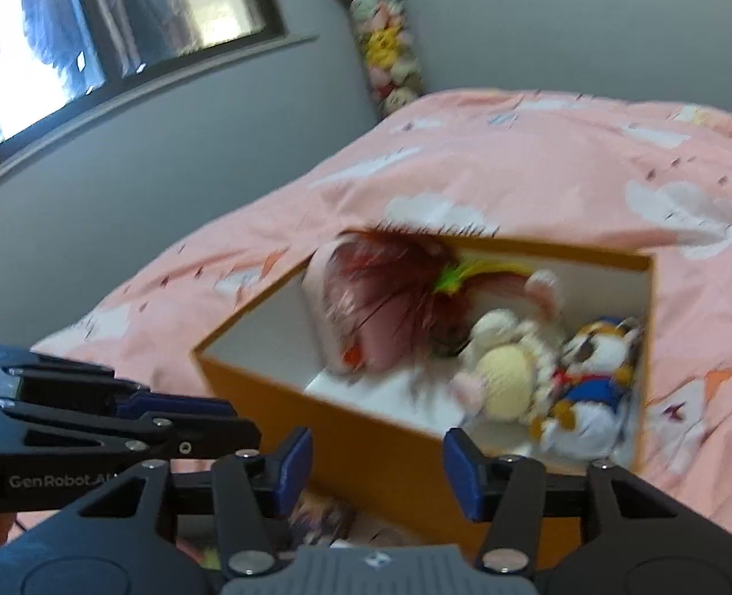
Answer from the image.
Question: Which has the larger depth value, pixel (223, 186) or pixel (708, 219)?
Answer: Probably pixel (223, 186).

Question: What's the depth of pixel (212, 259) in this frame?
Answer: Maybe 62.8 cm.

Question: whats closer to the camera pixel (127, 60) or pixel (382, 160)
Answer: The nearer one is pixel (382, 160).

Question: Camera-to-pixel (468, 6) range?
Answer: I'd estimate 164.7 cm.

Question: How far apart, point to point, are pixel (127, 60) and pixel (232, 298)?
Answer: About 136.4 cm.

Question: What's the z-distance of pixel (232, 298) from the camera?
Answer: I'd estimate 53.2 cm.

